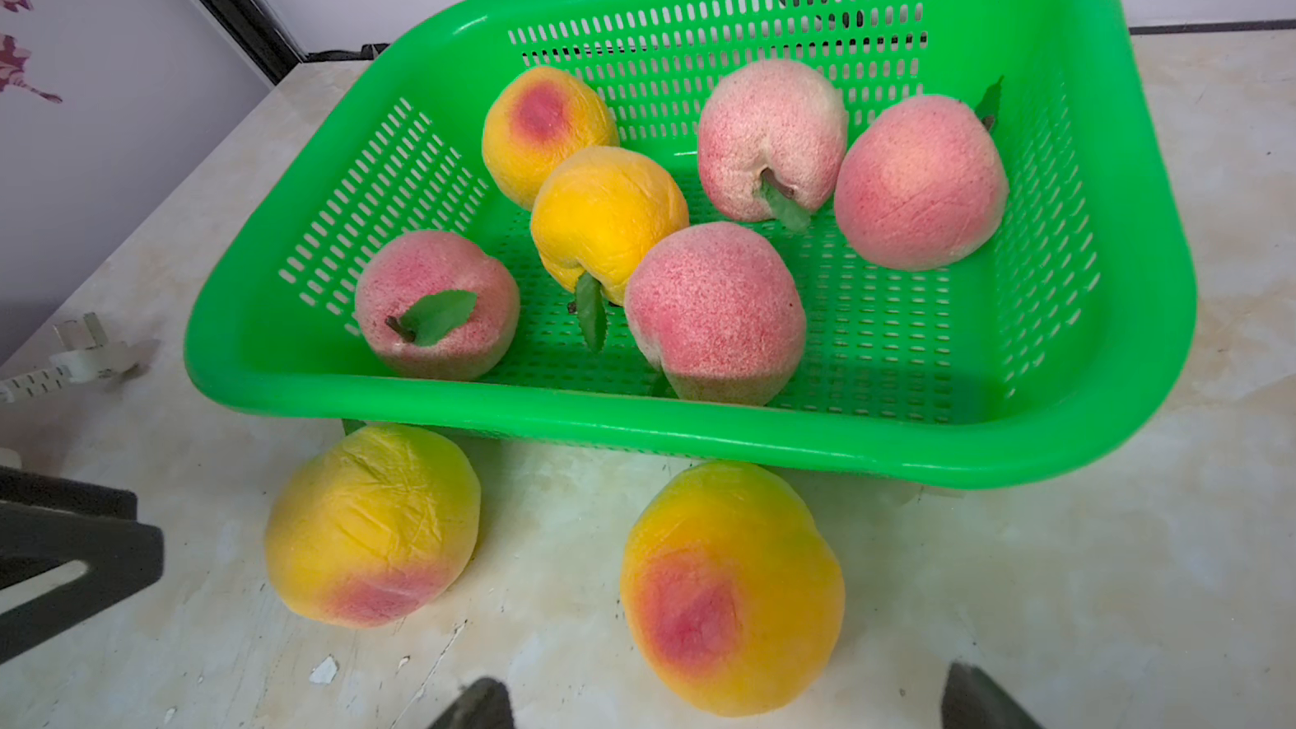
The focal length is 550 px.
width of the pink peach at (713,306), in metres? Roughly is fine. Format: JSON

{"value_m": 0.07}

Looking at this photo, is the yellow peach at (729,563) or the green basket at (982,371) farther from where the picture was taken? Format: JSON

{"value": "green basket"}

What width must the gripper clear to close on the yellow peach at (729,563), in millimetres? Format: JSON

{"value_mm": 67}

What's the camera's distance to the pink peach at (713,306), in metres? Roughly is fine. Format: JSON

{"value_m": 0.22}

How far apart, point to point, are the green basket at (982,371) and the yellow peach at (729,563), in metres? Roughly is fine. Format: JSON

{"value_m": 0.15}

